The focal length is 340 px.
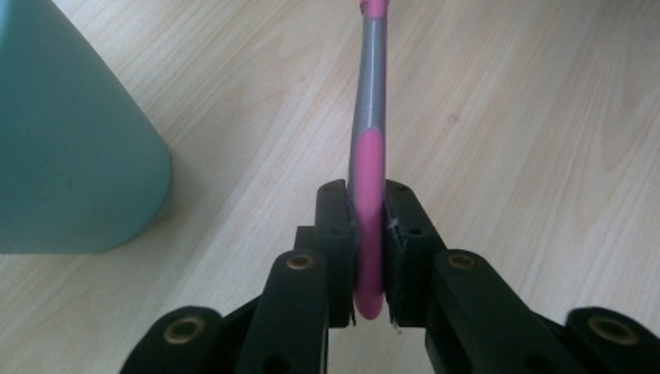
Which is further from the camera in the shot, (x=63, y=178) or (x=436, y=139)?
(x=436, y=139)

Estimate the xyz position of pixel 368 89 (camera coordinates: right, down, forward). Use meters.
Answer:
(0.009, -0.022, 0.078)

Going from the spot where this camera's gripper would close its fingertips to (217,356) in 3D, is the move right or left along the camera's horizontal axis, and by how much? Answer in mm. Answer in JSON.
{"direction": "left", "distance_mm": 28}

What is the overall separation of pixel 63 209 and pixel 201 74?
110mm

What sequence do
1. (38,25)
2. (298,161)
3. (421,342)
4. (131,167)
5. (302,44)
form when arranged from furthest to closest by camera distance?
(302,44) > (298,161) > (421,342) > (131,167) > (38,25)

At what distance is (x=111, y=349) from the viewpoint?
0.483 feet

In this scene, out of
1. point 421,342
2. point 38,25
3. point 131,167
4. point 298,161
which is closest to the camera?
point 38,25

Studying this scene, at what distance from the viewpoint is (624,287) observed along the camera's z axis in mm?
158

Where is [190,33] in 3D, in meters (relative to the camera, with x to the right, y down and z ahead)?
(-0.082, -0.090, 0.196)

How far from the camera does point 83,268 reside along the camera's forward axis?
0.156m

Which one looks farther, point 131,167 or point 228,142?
point 228,142

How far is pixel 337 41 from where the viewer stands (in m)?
0.197

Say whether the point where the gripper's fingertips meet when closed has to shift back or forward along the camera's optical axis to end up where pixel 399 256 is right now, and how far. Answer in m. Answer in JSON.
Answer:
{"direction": "back", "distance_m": 0.039}

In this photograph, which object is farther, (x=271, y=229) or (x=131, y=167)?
(x=271, y=229)

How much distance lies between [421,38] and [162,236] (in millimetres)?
178

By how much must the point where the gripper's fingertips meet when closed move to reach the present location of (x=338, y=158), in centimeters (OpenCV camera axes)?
(-0.5, -2.3, 6.2)

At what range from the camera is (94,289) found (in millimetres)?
154

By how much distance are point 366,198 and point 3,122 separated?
0.084 meters

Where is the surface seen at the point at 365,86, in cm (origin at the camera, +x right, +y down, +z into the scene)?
(0.8, -2.3, 7.8)

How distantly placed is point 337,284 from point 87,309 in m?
0.138

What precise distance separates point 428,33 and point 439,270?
0.174 m

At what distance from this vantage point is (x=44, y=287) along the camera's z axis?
0.153m

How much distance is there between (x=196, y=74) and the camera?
0.619 ft

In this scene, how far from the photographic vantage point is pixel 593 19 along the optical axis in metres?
0.206

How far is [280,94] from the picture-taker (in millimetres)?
186

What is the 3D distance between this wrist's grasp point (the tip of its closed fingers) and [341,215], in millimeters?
31
